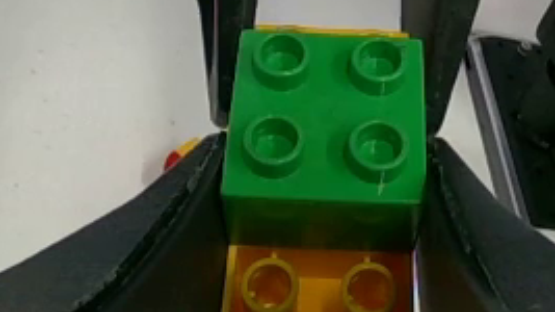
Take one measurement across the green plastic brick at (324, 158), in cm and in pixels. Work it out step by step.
Physical size ≈ 3.5 cm
Edges: (321, 246), (330, 34)
Apparent size = √((330 − 321)² + (246 − 34)²) = 212 px
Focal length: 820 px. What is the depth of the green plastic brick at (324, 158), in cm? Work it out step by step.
Depth = focal length × physical size ÷ apparent size = 820 × 3.5 ÷ 212 = 13.5 cm
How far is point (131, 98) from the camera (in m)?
0.565
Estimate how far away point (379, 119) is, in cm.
12.5
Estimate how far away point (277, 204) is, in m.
0.122
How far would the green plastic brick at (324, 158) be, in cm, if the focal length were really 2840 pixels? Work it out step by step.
Depth = focal length × physical size ÷ apparent size = 2840 × 3.5 ÷ 212 = 46.9 cm
